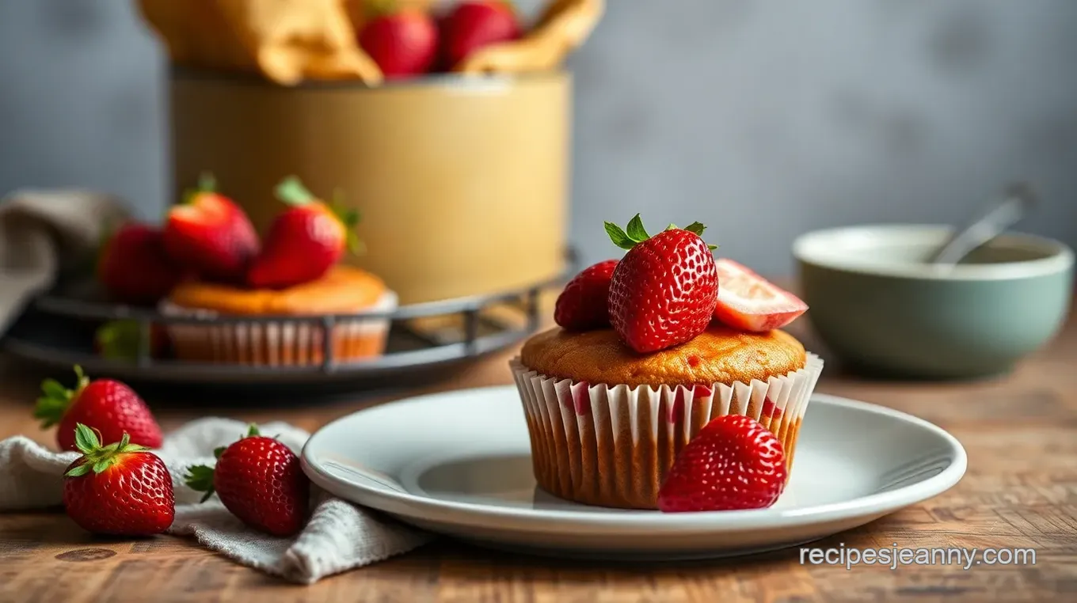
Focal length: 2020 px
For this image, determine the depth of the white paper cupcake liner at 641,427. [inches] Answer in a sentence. The white paper cupcake liner at 641,427 has a depth from the camera of 19.9 in.
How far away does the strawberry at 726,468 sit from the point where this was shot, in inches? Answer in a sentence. The strawberry at 726,468 has a depth from the camera of 18.4 in.
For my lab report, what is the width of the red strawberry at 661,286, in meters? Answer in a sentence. Measured across, the red strawberry at 661,286 comes to 0.025 m.
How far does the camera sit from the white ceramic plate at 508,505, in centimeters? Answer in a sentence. From where the picture was taken, the white ceramic plate at 508,505 is about 51.2 cm away.
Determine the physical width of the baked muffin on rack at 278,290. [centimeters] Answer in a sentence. The real width of the baked muffin on rack at 278,290 is roughly 7.0 cm.
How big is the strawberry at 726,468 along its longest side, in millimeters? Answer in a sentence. Taking its longest dimension, the strawberry at 726,468 measures about 30 mm.
